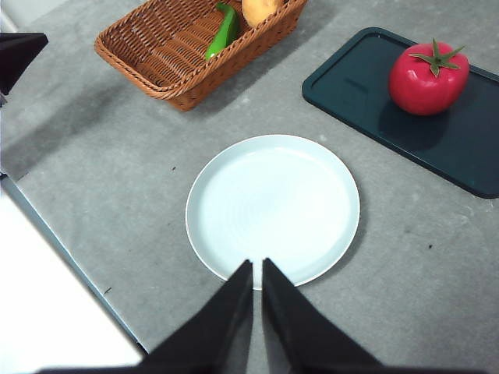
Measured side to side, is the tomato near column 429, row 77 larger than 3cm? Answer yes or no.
yes

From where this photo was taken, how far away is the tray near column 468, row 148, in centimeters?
38.6

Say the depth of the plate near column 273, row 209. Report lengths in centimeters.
38.6

